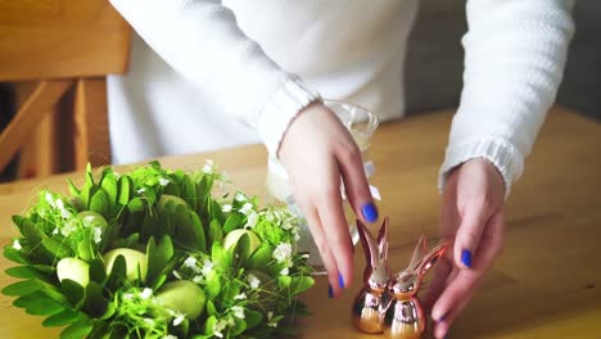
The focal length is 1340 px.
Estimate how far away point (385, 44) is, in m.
1.669
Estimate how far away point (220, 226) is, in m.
1.153
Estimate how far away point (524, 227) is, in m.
1.425
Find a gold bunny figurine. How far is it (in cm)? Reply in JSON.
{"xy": [373, 281], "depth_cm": 114.7}
